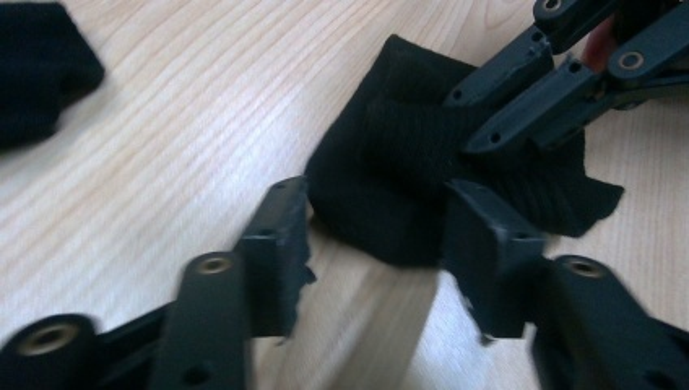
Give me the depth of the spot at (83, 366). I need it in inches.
2.0 in from the camera.
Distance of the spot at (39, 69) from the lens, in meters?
About 0.108 m from the camera.
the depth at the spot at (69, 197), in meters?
The camera is 0.104 m from the spot at (69, 197).
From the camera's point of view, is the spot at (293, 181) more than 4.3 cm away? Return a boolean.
true
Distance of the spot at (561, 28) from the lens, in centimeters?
Estimated at 11.1 cm.
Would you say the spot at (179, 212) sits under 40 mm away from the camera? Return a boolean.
false
